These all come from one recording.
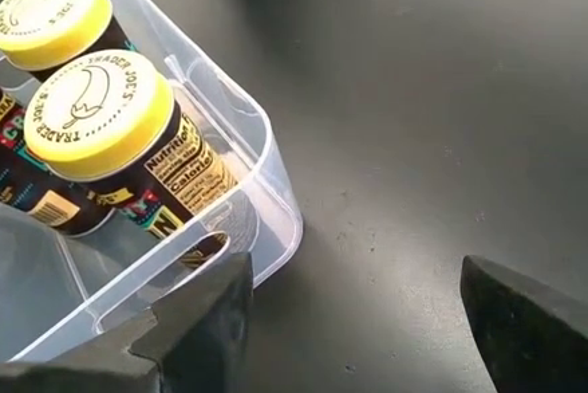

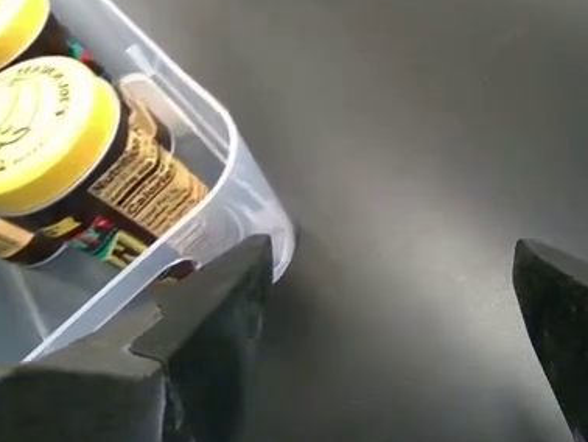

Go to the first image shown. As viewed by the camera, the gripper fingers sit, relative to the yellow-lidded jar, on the right.
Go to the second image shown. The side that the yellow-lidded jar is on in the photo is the left.
